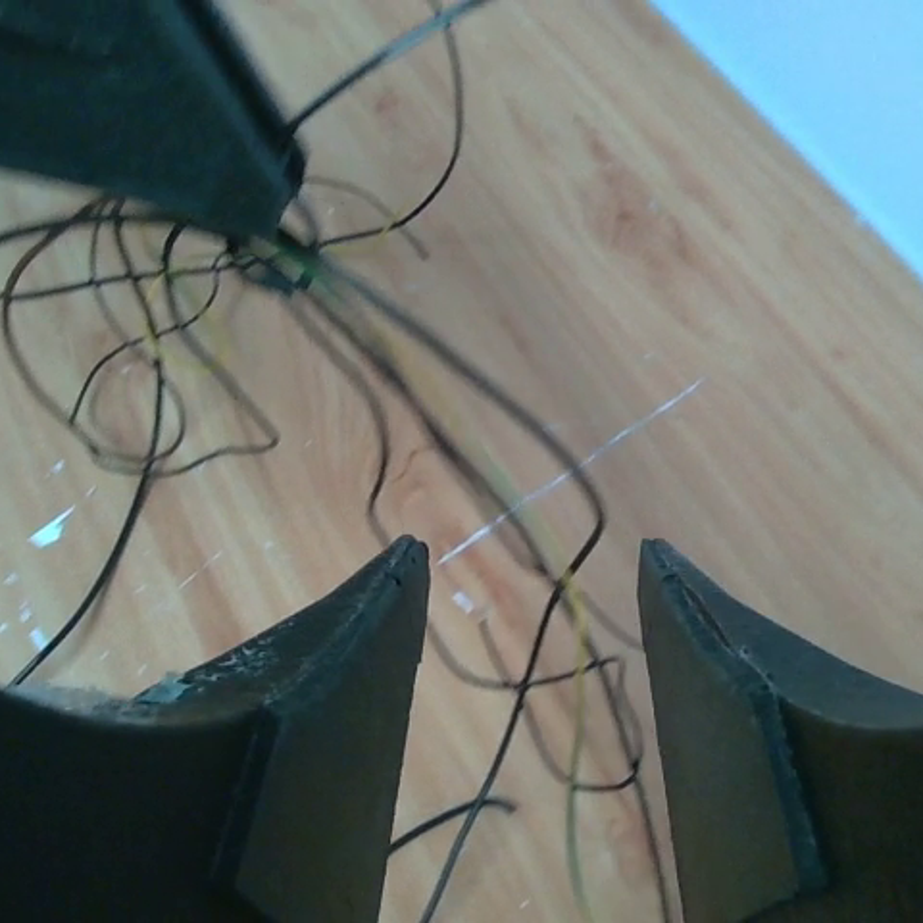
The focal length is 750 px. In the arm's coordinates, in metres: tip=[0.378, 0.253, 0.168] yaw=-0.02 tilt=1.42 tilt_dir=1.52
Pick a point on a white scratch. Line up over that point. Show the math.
White scratch: pixel (475, 537)
Spot straight below the gripper: (433, 719)
Offset right in the picture ≈ 0.012 m
Offset up in the picture ≈ 0.075 m
Picture right, in the arm's axes = (cos(yaw), sin(yaw)) = (cos(-0.02), sin(-0.02)) = (1.000, -0.020)
Picture up, in the arm's axes = (-sin(yaw), cos(yaw)) = (0.020, 1.000)
Move = offset right × picture right + offset up × picture up = 0.012 × (1.000, -0.020) + 0.075 × (0.020, 1.000) = (0.013, 0.075) m
New position = tip + move = (0.378, 0.253) + (0.013, 0.075) = (0.391, 0.328) m
Length of the move = √(0.013² + 0.075²) = 0.076 m
Lined up already (within 0.02 m)? 0.076 ≥ 0.02, so no
